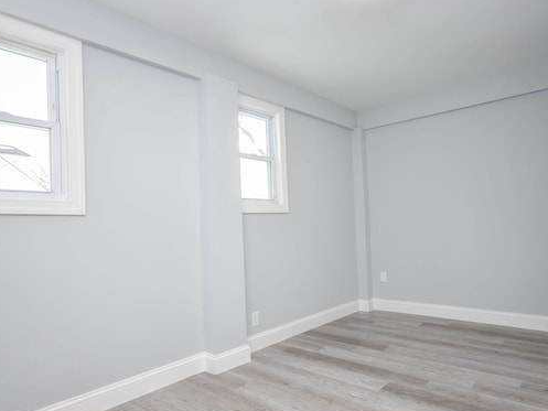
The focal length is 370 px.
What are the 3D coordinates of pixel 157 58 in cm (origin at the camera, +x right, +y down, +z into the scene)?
(-85, -107, 269)

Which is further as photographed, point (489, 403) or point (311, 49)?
point (311, 49)

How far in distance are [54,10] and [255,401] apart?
2.70 m

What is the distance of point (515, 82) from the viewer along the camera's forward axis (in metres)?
3.77

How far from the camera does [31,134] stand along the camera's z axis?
7.08 feet

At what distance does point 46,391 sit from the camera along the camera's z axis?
2.05m

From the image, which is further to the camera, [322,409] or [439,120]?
[439,120]

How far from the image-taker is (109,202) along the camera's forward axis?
2431mm

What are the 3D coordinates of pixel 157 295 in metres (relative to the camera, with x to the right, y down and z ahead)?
(-0.85, 0.65, 2.64)

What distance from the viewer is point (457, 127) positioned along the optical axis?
4216 mm

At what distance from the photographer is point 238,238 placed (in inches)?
123

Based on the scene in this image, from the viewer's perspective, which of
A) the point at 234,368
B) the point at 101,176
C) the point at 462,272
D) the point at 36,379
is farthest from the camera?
the point at 462,272

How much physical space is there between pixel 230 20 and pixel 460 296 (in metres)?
3.68

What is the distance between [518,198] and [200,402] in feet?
11.7

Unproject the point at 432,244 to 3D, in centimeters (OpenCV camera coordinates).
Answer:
(187, 46, 439)

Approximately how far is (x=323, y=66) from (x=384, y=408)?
2.84 meters

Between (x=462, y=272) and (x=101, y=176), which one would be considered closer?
(x=101, y=176)

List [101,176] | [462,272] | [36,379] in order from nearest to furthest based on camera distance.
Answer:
[36,379] < [101,176] < [462,272]

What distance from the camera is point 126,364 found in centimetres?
242

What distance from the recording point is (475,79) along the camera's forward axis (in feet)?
13.0

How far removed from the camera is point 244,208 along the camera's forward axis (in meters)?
3.38

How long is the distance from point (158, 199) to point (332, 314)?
2.58 meters

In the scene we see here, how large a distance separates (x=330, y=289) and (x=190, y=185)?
2.26 m
